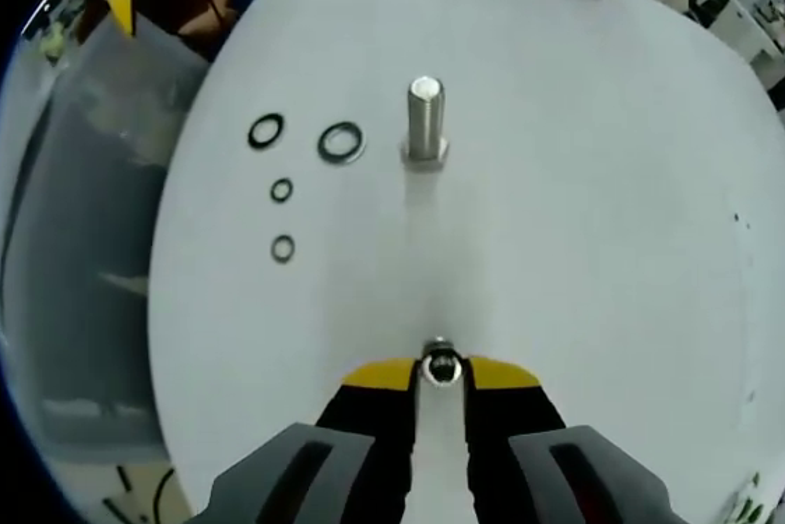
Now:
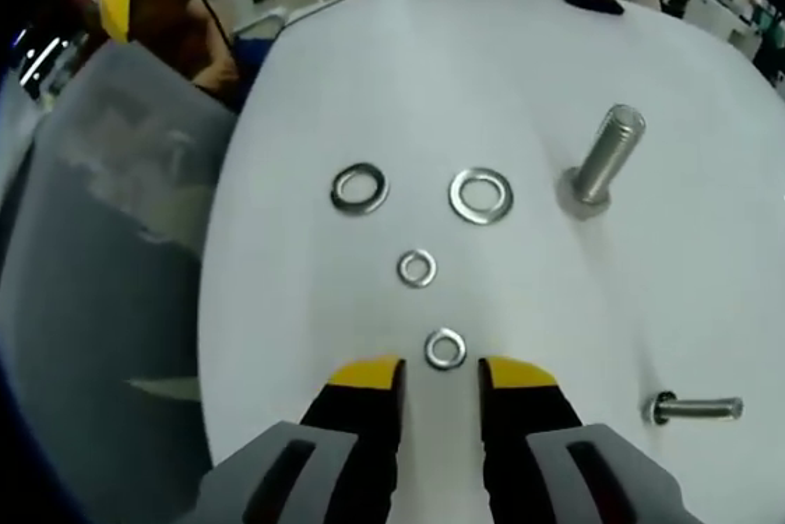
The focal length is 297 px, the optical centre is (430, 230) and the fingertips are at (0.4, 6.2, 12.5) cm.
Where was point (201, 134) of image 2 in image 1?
[182, 81]
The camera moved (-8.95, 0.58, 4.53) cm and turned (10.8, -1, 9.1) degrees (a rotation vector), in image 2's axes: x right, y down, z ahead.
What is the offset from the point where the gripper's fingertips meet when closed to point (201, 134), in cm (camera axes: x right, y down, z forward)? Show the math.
Same point in image 1: (182, 81)
Lens distortion: too large to triangulate
Estimated depth ≈ 19.3 cm
Right of the camera ≈ -20.1 cm
Down from the camera ≈ -8.4 cm
From the fingertips = (right, down, depth) - fingertips = (-20.1, -8.4, 19.3) - (0.4, 6.2, 12.5) = (-20.5, -14.6, 6.8) cm
Between the fingers? no
